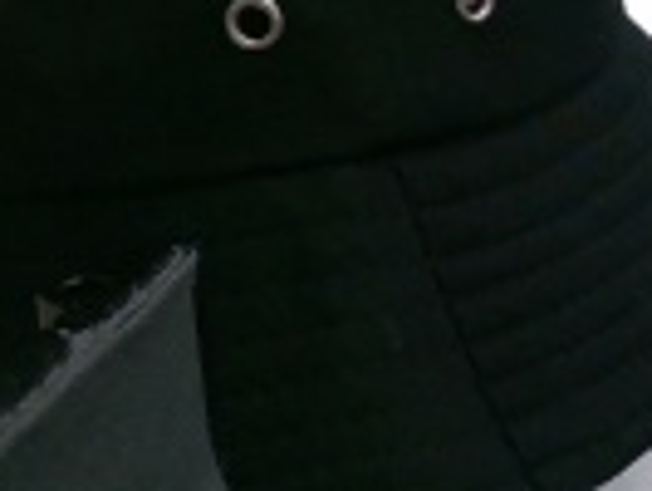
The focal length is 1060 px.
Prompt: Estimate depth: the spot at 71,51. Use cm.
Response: 17.8

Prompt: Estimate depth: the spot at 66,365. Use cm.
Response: 7.8

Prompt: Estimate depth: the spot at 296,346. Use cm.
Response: 17.6

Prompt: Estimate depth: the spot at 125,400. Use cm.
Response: 8.3

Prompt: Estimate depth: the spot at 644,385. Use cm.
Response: 18.6

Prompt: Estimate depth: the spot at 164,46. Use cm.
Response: 17.7

